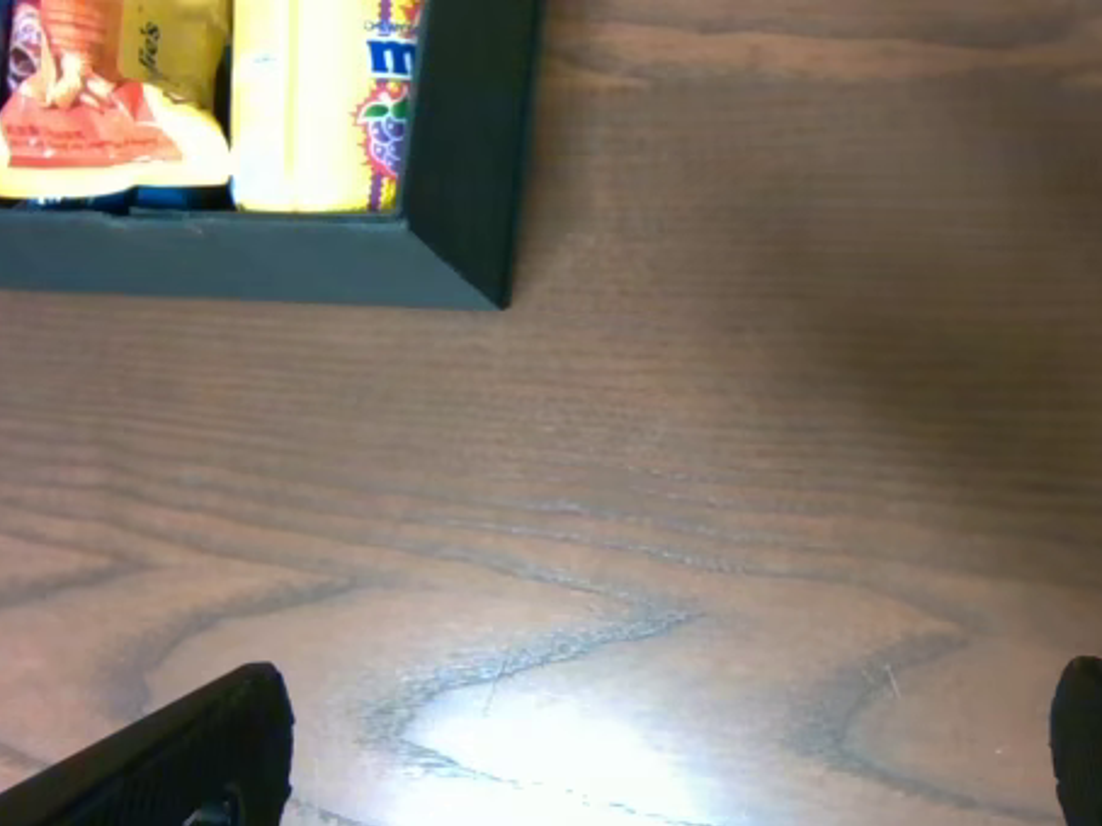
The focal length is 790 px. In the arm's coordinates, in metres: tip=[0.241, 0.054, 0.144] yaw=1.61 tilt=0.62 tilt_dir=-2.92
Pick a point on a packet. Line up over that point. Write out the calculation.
Packet: pixel (319, 52)
Spot straight below the gripper: (724, 631)
Gap right in the image ≈ -0.095 m
Gap up in the image ≈ 0.144 m
Image right, in the arm's axes = (cos(yaw), sin(yaw)) = (cos(1.61), sin(1.61)) = (-0.039, 0.999)
Image up, in the arm's axes = (-sin(yaw), cos(yaw)) = (-0.999, -0.039)
Move = gap right * image right + gap up * image up = -0.095 * (-0.039, 0.999) + 0.144 * (-0.999, -0.039) = (-0.140, -0.101) m
New position = tip + move = (0.241, 0.054) + (-0.140, -0.101) = (0.101, -0.047) m
Distance to move = sqrt((-0.140)^2 + (-0.101)^2) = 0.173 m
Already lined up (within 0.02 m)? 0.173 >= 0.02, so no
